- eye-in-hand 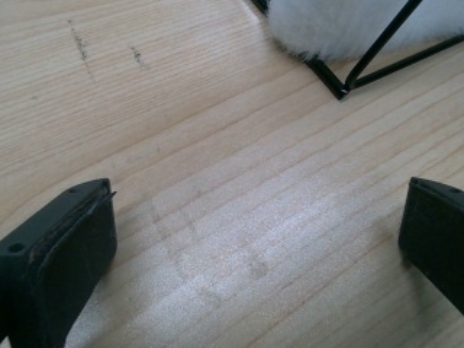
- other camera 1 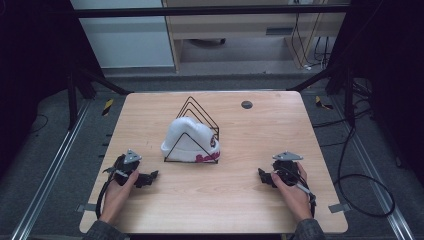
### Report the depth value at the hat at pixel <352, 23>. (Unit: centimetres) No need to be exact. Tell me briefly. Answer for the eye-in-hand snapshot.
12 cm, roughly.

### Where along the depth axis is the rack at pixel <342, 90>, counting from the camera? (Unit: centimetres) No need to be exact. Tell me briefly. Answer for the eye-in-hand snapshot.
12 cm.

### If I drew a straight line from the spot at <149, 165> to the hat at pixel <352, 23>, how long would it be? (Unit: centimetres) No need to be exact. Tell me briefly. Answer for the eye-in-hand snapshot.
I get 9 cm.

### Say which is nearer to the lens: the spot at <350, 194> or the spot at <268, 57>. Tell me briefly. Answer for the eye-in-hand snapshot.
Looks like the spot at <350, 194>.

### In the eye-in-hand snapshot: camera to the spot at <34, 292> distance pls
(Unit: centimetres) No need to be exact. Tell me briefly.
Its depth is about 5 cm.

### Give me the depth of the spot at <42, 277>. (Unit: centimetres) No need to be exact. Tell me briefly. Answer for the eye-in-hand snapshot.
Estimated at 6 cm.

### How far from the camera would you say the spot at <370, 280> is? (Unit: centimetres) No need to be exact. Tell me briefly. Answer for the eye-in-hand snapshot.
Roughly 9 cm from the viewpoint.

